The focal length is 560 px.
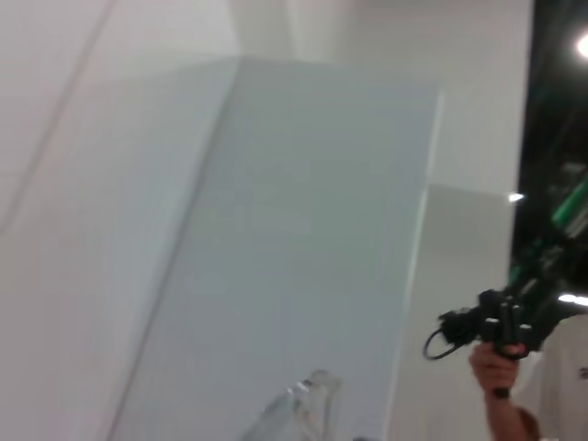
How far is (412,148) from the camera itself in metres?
0.995

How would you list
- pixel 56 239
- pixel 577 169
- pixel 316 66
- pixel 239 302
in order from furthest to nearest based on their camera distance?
1. pixel 577 169
2. pixel 316 66
3. pixel 239 302
4. pixel 56 239

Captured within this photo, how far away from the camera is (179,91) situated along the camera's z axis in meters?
0.886

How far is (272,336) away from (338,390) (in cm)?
13.1

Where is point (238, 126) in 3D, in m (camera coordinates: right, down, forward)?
(-0.093, -0.181, 1.044)

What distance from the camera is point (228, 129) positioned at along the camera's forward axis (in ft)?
3.419

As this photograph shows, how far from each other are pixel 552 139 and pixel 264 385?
13.512 ft

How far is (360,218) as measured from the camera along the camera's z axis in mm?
952

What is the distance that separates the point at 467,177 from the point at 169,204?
1416 mm

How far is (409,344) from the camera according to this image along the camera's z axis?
6.090 ft

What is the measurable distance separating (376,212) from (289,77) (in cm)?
32.4

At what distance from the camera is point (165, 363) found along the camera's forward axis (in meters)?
0.892

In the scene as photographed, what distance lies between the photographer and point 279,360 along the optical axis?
0.873 meters

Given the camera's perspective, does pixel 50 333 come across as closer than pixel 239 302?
Yes

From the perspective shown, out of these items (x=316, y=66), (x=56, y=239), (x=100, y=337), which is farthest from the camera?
(x=316, y=66)

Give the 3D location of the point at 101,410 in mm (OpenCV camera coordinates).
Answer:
(-271, 272, 821)

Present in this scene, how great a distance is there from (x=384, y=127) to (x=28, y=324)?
668 mm

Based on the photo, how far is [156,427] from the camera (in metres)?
0.855

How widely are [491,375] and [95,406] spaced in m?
0.615

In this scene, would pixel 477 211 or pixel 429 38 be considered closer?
pixel 477 211

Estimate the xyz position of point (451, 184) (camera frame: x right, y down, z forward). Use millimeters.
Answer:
(594, -142, 2046)

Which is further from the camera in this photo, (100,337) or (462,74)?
(462,74)

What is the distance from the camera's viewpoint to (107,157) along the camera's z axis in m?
0.725
